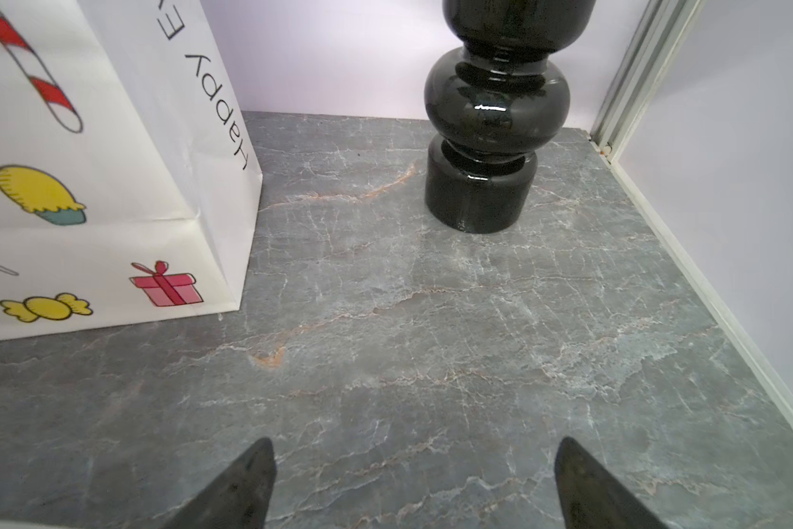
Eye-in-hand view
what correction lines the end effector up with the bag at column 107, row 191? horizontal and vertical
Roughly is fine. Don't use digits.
Left thirteen centimetres / up six centimetres.
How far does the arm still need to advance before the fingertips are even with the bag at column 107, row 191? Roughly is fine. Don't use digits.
Seven centimetres.
